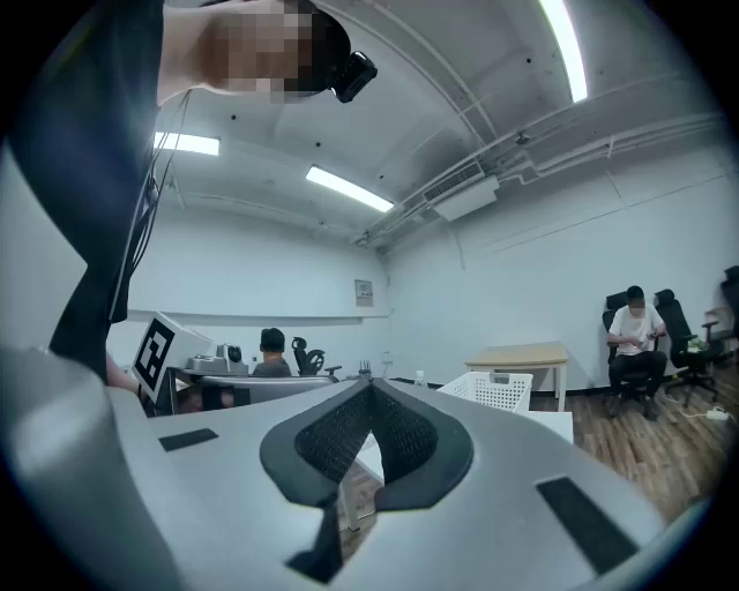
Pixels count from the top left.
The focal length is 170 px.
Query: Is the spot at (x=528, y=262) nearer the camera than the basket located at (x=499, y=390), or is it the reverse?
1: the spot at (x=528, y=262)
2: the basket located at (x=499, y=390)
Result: 2
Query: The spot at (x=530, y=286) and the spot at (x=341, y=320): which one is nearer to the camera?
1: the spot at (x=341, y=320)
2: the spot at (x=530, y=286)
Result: 2
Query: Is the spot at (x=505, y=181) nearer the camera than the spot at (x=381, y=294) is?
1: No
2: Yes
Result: 2
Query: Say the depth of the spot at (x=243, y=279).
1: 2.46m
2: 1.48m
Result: 1
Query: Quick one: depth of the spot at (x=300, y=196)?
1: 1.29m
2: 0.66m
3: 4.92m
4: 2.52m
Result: 4
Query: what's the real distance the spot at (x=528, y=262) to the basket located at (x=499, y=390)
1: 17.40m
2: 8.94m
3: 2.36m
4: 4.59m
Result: 3
